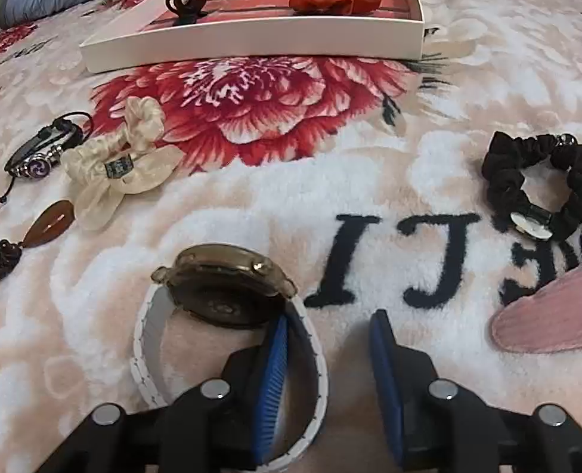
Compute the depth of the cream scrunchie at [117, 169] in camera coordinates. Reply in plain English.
The cream scrunchie at [117, 169] lies at roughly 174 millimetres from the camera.

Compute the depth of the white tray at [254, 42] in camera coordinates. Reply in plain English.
The white tray at [254, 42] lies at roughly 269 millimetres from the camera.

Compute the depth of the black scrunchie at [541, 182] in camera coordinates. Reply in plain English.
The black scrunchie at [541, 182] lies at roughly 156 millimetres from the camera.

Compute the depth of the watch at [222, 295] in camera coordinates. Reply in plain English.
The watch at [222, 295] lies at roughly 119 millimetres from the camera.

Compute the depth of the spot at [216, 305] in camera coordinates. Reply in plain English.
The spot at [216, 305] lies at roughly 123 millimetres from the camera.

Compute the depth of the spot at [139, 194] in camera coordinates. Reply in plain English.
The spot at [139, 194] lies at roughly 187 millimetres from the camera.

